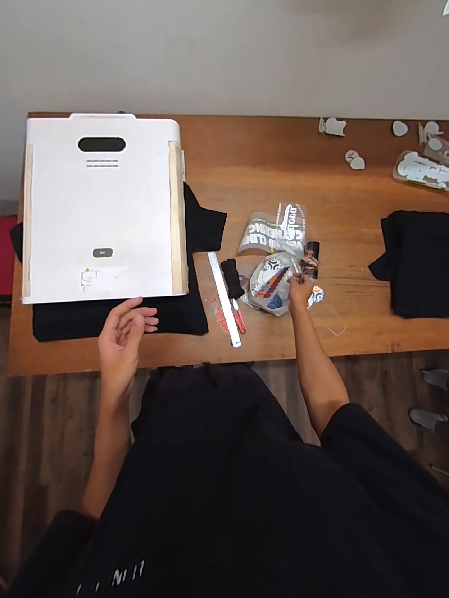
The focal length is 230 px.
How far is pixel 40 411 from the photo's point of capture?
137.0 centimetres

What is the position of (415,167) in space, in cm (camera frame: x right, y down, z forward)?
(73.4, -50.7, 90.2)

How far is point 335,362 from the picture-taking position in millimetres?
1617

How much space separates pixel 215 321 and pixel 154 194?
413 millimetres

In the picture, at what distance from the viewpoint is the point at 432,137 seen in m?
0.919

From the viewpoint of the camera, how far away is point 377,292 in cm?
83.2

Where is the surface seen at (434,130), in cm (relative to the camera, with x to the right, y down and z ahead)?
(82.5, -66.0, 92.1)

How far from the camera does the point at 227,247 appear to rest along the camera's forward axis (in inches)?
31.97

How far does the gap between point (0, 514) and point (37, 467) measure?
281 mm

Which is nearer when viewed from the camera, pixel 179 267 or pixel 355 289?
pixel 179 267

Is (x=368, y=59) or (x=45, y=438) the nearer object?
(x=368, y=59)

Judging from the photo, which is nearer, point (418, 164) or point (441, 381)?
point (418, 164)

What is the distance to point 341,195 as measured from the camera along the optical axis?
0.871 metres

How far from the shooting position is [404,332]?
32.17 inches

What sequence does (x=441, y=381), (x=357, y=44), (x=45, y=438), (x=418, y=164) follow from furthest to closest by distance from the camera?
(x=441, y=381)
(x=45, y=438)
(x=418, y=164)
(x=357, y=44)

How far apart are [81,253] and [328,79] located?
1.005 metres

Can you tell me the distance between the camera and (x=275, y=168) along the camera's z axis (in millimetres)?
881

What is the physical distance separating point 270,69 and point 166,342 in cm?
101.0

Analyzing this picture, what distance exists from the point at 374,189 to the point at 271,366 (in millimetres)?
1109

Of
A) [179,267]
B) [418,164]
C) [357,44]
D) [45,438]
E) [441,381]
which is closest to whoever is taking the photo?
[179,267]

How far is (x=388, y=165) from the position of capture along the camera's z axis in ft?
2.964

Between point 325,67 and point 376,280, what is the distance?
0.753 meters

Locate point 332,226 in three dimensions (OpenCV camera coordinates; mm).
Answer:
(394, -265, 852)
